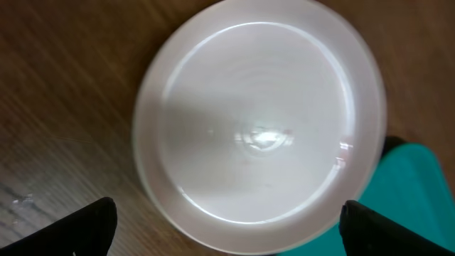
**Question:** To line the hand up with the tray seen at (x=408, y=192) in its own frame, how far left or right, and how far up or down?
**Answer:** right by 0.20 m, down by 0.10 m

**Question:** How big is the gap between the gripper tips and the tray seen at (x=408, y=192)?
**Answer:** approximately 0.26 m

